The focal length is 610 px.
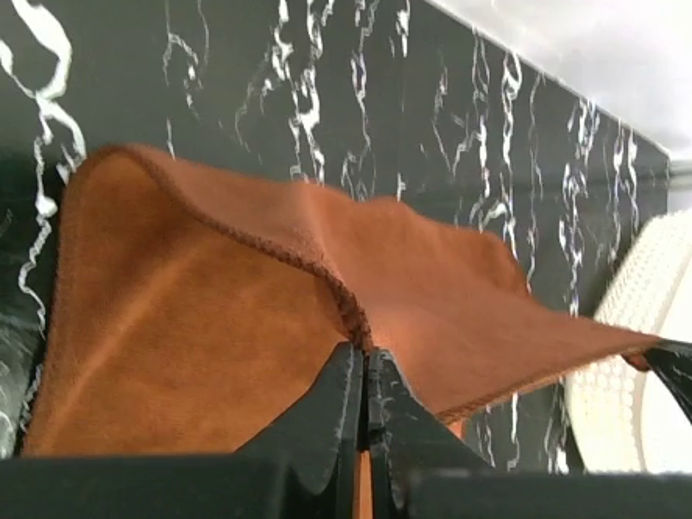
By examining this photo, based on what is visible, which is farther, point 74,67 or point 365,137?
point 365,137

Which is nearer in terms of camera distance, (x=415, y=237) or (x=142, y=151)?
(x=142, y=151)

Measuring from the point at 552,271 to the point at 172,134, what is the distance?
37.1 centimetres

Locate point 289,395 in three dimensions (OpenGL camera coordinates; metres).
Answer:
(-0.029, -0.070, -0.311)

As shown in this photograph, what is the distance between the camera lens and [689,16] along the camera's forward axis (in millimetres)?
413

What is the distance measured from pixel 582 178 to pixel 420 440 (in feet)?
1.790

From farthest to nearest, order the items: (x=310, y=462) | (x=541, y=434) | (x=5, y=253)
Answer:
(x=541, y=434), (x=5, y=253), (x=310, y=462)

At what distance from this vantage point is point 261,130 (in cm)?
31.9

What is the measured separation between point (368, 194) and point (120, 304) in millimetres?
167

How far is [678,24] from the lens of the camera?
0.427 m

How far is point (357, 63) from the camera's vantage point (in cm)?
36.9

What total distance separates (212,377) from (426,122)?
0.227 meters

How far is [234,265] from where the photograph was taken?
0.968ft

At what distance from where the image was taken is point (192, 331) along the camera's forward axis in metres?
0.284

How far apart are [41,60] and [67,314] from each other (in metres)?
0.101

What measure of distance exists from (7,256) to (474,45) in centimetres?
35.0

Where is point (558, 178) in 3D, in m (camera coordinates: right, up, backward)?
(0.193, 0.073, -0.543)

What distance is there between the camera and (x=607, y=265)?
0.616 m

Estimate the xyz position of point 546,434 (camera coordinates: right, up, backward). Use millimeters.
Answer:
(179, -156, -527)

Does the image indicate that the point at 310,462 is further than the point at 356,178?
No

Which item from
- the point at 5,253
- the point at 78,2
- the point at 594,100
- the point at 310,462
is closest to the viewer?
the point at 310,462

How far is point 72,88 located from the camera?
0.255 meters

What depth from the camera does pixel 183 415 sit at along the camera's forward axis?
279mm
